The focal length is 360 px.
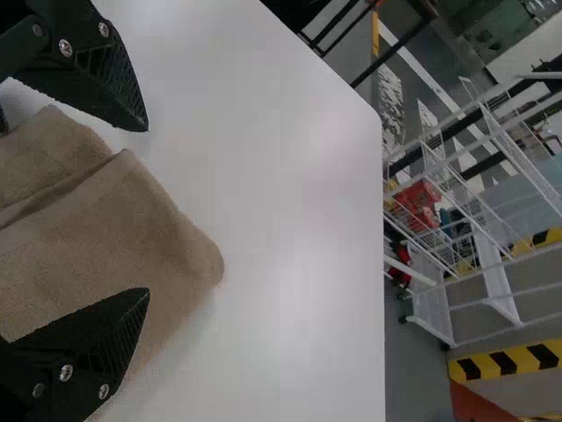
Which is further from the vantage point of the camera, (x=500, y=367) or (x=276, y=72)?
(x=500, y=367)

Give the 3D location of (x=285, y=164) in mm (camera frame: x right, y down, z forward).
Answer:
(8, -74, 572)

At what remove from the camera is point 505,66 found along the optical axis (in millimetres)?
8477

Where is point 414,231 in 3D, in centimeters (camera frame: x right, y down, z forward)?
(64.5, 10.1, 171.5)

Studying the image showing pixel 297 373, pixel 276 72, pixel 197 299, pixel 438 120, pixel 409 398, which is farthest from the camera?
pixel 438 120

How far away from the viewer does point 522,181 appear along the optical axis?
2.27 m

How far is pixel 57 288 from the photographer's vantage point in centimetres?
26.2

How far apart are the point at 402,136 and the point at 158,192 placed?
3.44 metres

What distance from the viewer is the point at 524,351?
5.867 ft

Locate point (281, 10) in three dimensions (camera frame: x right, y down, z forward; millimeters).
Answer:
(3, -1159, 2038)

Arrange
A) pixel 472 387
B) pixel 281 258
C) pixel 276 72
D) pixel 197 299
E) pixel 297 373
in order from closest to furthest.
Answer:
pixel 197 299 → pixel 297 373 → pixel 281 258 → pixel 276 72 → pixel 472 387

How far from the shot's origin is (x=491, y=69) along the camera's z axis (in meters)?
8.77

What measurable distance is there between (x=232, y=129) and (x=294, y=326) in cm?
29.3

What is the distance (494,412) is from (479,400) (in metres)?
0.16

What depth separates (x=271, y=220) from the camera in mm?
493

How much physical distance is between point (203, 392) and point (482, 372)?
211.6cm

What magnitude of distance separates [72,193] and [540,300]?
2171mm

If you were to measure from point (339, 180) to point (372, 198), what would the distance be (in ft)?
0.29

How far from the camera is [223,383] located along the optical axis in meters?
0.34

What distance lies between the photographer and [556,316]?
1.68 meters

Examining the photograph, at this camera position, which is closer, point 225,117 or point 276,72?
point 225,117

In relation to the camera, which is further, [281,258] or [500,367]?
[500,367]

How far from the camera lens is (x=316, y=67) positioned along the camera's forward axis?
2.680ft
